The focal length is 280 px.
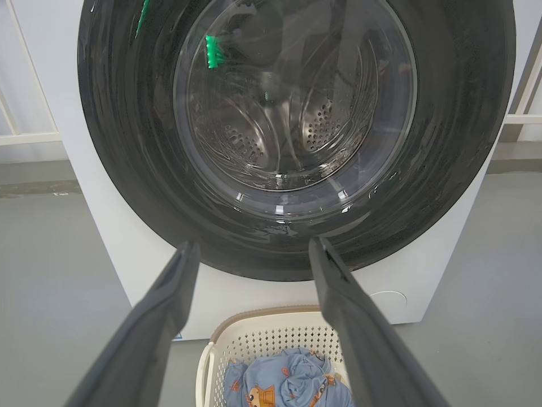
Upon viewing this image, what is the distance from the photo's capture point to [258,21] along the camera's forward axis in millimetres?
301

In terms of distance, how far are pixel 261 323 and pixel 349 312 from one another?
454 millimetres

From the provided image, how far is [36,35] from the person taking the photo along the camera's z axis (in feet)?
0.890

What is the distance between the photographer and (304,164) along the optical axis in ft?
1.392

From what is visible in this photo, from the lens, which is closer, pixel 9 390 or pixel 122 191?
pixel 122 191

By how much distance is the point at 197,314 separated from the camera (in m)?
0.511

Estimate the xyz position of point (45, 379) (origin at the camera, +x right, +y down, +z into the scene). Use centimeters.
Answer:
(-42.8, 33.4, 50.4)

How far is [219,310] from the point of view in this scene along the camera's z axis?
0.511m

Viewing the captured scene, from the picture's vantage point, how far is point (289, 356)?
18.99 inches

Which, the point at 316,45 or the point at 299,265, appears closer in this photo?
the point at 316,45

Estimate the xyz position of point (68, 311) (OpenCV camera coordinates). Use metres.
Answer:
(-0.469, 0.251, 0.625)

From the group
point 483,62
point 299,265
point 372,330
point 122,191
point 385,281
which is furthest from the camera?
point 385,281

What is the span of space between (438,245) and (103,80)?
528 millimetres

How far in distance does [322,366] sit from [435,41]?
1.637ft

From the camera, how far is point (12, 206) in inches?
38.20

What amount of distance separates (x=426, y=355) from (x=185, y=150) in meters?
0.577

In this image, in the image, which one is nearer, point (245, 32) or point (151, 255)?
point (245, 32)

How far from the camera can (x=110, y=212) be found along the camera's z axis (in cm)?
38.5

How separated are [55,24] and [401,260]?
570mm

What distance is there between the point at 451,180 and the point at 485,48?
147 mm

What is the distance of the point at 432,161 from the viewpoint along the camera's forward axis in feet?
1.126

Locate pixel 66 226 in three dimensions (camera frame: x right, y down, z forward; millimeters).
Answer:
(-659, 77, 870)

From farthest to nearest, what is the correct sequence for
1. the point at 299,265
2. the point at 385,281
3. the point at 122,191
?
the point at 385,281
the point at 299,265
the point at 122,191
